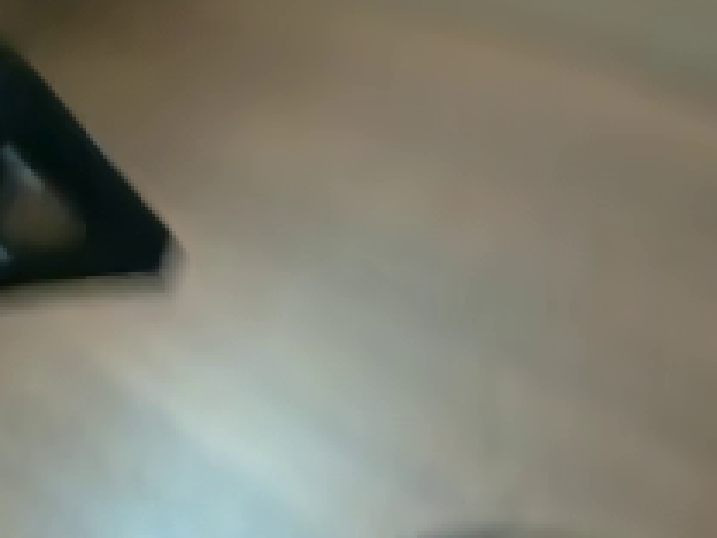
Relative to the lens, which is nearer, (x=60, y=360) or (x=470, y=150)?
(x=60, y=360)

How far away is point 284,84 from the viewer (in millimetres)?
846

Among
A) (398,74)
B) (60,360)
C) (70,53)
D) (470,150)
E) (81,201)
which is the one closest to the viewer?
(81,201)

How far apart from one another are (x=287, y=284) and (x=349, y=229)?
0.189ft

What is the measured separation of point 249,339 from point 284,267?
0.199ft

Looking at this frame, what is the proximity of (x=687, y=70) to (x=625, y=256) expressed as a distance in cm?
16.0

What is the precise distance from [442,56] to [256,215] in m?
0.19

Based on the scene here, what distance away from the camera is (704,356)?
2.027 feet

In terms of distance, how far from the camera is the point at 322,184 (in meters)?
0.76

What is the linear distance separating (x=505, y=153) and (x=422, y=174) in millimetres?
55

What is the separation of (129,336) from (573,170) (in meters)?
0.30

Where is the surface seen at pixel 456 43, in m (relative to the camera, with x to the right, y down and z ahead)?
(0.070, -0.168, 0.845)

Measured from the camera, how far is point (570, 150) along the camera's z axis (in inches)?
29.27

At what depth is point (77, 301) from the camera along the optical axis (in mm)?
721

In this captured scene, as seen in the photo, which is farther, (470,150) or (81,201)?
(470,150)

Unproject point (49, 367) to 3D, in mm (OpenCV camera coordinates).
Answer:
(-195, 62, 686)

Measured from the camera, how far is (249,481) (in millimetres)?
605

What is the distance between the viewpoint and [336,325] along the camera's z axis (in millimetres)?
672

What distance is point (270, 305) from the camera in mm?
692

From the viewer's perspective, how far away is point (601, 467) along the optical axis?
581 mm

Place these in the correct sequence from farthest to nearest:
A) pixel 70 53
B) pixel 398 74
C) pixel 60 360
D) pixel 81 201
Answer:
1. pixel 70 53
2. pixel 398 74
3. pixel 60 360
4. pixel 81 201

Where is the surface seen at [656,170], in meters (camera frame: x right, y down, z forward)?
(0.179, -0.061, 0.718)
